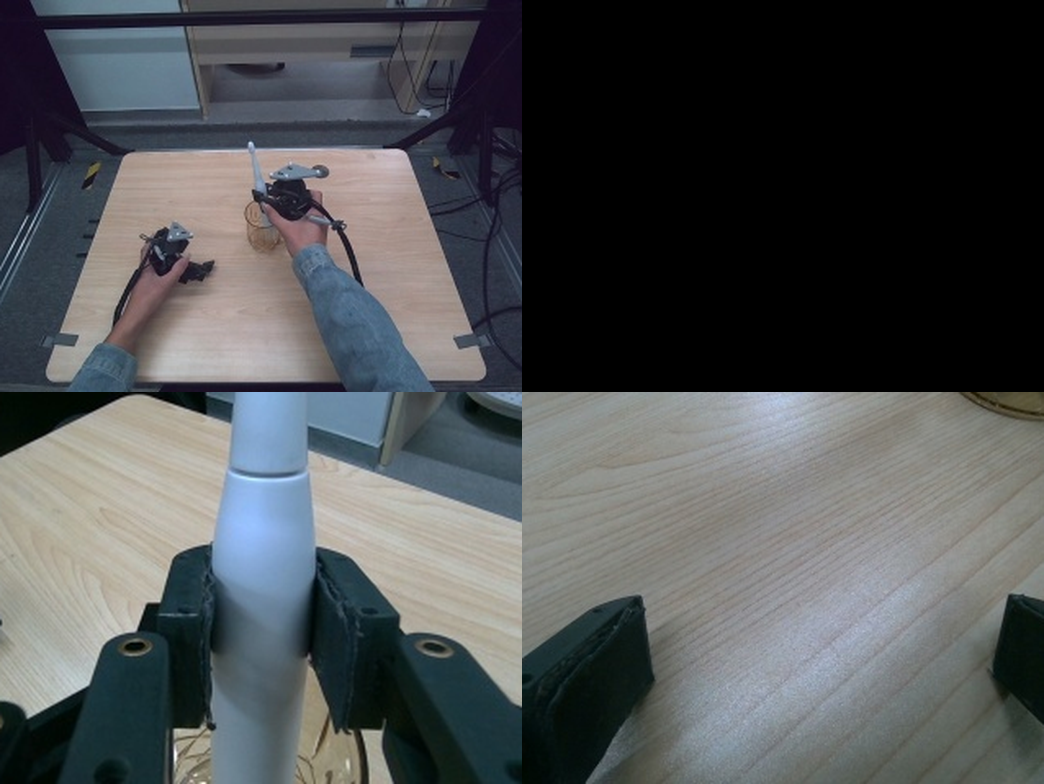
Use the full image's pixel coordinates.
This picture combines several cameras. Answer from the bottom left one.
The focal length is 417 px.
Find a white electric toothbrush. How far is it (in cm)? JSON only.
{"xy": [265, 546], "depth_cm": 8.4}
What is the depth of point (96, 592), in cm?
29.2
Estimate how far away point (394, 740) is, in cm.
7.0
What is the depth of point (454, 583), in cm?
28.1
